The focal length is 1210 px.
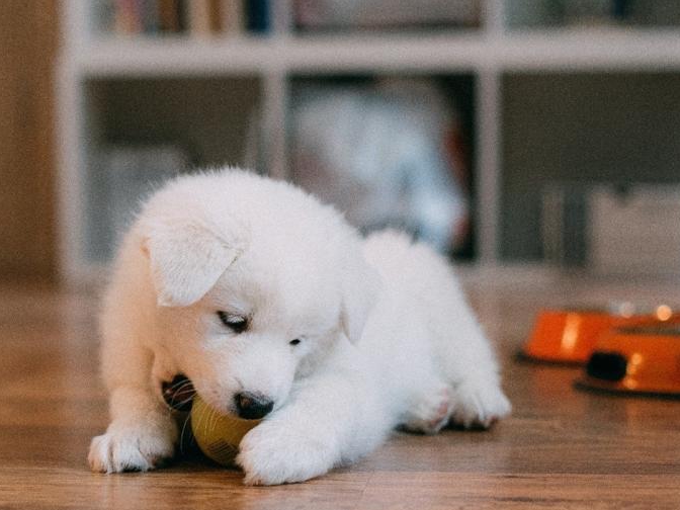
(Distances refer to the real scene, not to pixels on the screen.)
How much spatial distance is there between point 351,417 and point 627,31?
3.28 metres

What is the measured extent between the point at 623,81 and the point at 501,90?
1.54ft

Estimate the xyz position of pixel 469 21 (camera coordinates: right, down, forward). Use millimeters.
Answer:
(475, -859, 4449)

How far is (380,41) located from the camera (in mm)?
4365

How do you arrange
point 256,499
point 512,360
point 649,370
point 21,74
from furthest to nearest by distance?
point 21,74, point 512,360, point 649,370, point 256,499

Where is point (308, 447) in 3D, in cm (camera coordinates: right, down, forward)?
(-3, 21, 129)

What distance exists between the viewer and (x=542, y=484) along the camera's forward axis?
1292 millimetres

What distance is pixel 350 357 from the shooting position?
1471 mm

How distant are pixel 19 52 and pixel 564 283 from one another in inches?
97.4

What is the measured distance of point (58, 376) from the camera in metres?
2.22

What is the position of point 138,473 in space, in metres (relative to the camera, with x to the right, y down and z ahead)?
(-0.23, 0.25, 1.36)

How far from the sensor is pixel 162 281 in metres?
1.26

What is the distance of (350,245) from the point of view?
1460 millimetres

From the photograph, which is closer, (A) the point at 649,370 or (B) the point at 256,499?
(B) the point at 256,499

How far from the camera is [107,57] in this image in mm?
4510

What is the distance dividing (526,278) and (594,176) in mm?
591

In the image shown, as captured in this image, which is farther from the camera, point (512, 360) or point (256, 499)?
point (512, 360)

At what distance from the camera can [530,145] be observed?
4.76 m

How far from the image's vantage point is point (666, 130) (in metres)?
4.58

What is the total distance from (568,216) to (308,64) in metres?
1.11

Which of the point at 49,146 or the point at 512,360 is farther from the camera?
the point at 49,146

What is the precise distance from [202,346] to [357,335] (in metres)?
0.19

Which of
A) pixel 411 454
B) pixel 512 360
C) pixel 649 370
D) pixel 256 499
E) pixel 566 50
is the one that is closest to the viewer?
pixel 256 499
